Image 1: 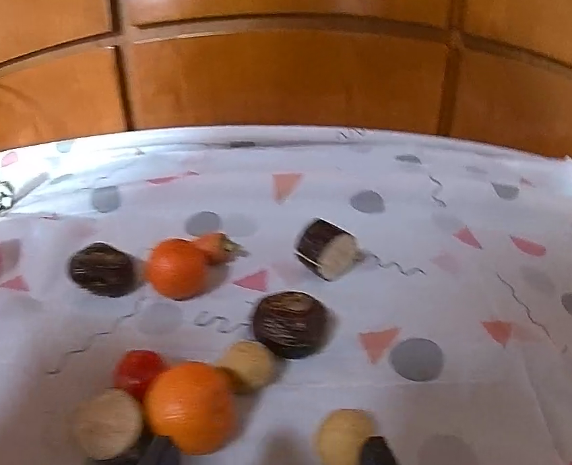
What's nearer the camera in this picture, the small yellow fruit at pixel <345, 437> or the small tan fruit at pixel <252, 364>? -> The small yellow fruit.
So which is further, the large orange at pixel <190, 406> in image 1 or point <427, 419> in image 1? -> Point <427, 419> in image 1.
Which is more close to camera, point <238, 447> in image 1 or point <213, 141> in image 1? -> Point <238, 447> in image 1.
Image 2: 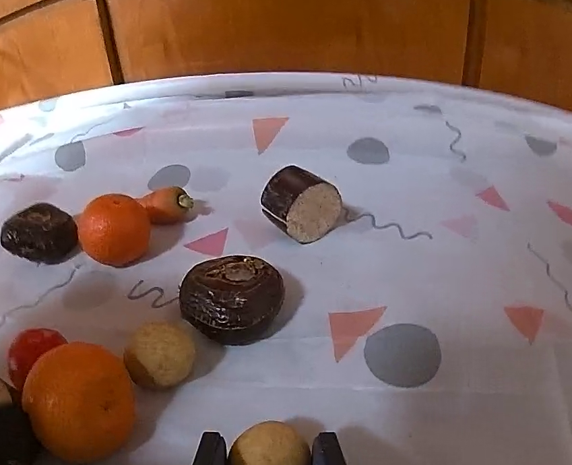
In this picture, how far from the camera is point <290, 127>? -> Approximately 0.289 metres.
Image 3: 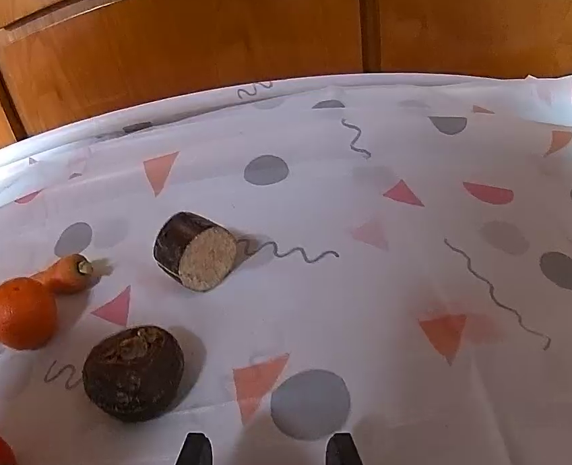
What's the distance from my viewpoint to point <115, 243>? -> Approximately 0.251 metres.
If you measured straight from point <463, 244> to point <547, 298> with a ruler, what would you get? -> Approximately 0.056 metres.
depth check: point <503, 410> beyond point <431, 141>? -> Nope.
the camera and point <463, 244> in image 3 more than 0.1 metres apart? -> Yep.
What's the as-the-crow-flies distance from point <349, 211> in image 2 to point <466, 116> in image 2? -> Approximately 0.210 metres.
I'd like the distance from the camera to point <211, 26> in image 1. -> Approximately 0.438 metres.
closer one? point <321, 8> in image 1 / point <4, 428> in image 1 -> Point <4, 428> in image 1.
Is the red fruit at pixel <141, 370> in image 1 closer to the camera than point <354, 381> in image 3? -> Nope.
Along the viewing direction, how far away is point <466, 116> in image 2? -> Approximately 0.366 metres.
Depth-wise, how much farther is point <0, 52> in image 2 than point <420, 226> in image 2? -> Approximately 0.181 metres.
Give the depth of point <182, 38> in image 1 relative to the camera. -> Approximately 0.441 metres.
